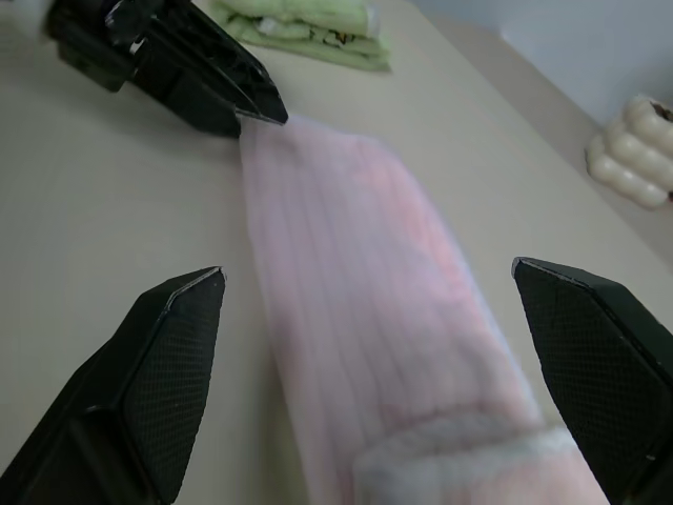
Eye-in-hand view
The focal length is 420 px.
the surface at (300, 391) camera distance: 154mm
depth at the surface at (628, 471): 63mm
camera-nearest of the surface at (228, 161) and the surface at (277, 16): the surface at (228, 161)
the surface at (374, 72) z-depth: 401mm
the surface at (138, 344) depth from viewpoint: 64mm
